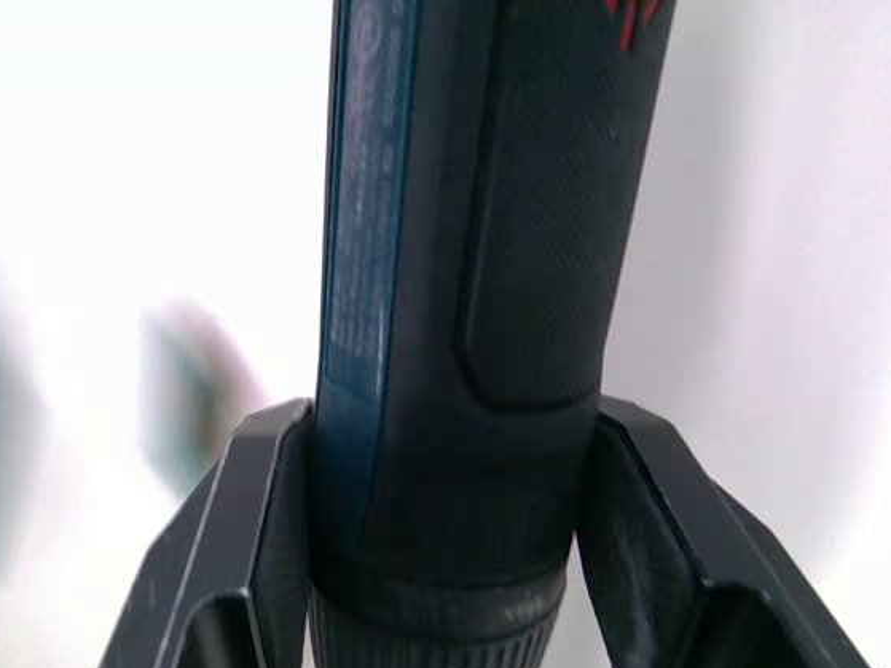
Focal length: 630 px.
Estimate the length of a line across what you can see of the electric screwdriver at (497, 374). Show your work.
Actual size ≈ 3.3 cm
Opposite edges: (321, 366), (600, 380)
Size in the image = sqrt((600 - 321)^2 + (380 - 366)^2) = 279 px
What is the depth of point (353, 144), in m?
0.067
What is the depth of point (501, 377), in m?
0.068
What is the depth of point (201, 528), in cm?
6.5
